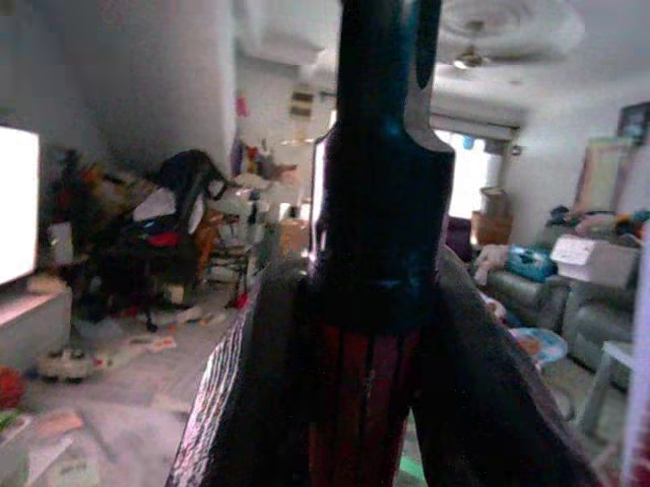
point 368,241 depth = 6.3 cm.
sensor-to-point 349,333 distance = 6.6 cm.
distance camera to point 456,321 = 6.6 cm.
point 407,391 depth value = 7.2 cm.
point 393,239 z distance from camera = 6.2 cm.
